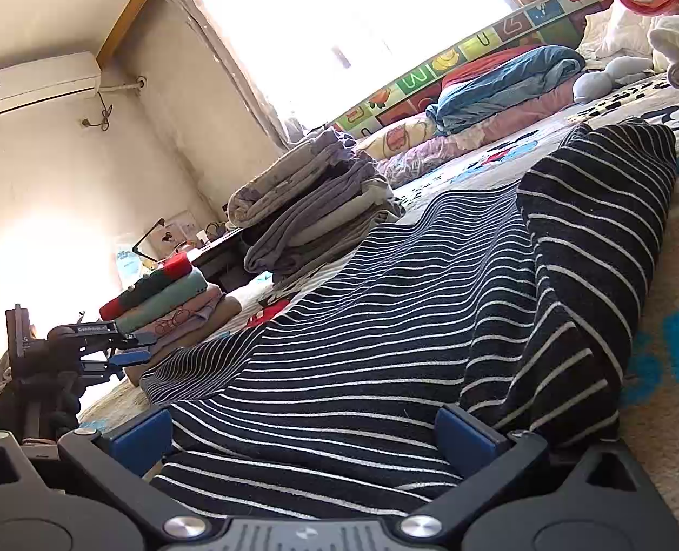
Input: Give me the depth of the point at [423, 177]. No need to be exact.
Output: 1.3 m.
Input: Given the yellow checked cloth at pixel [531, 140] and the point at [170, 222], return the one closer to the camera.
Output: Yellow checked cloth not visible.
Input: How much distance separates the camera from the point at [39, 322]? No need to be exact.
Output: 1.5 m.
